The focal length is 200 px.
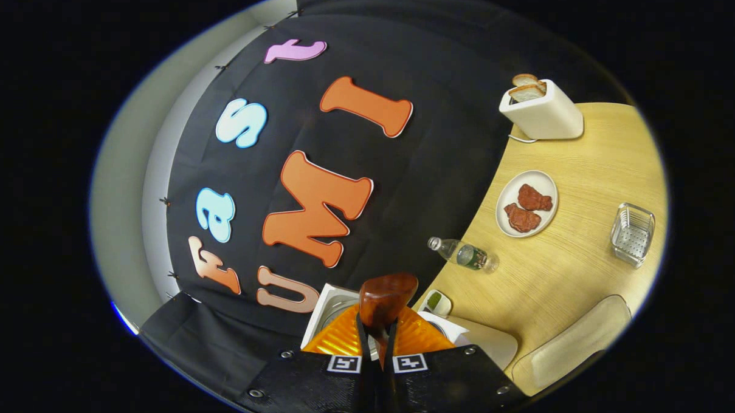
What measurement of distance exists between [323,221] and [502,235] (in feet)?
1.793

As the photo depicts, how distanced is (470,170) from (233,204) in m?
0.827

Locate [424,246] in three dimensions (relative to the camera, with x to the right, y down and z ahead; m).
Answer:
(0.197, 0.157, 0.646)

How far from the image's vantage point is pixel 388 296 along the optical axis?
8.5cm

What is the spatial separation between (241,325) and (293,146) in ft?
2.717

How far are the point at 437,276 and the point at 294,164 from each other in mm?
685

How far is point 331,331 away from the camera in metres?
0.085

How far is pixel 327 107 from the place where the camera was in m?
0.517

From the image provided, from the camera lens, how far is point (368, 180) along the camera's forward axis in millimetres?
582

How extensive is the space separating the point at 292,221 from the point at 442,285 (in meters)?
0.587

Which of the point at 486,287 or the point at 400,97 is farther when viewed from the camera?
the point at 400,97

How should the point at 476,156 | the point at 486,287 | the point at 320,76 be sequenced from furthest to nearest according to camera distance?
1. the point at 476,156
2. the point at 320,76
3. the point at 486,287

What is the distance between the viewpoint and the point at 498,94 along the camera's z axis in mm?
499

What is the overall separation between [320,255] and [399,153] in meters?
0.459

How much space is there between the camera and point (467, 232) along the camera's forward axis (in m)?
0.623

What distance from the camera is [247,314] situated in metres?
0.623

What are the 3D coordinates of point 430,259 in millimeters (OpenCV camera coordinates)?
(230, 217, 659)

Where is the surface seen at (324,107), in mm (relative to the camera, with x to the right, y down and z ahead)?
(-134, -345, 516)

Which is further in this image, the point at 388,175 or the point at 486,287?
the point at 388,175

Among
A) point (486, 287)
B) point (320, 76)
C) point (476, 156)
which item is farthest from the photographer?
point (476, 156)

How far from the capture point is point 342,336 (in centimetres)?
8.0

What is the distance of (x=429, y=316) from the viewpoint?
1.238 feet
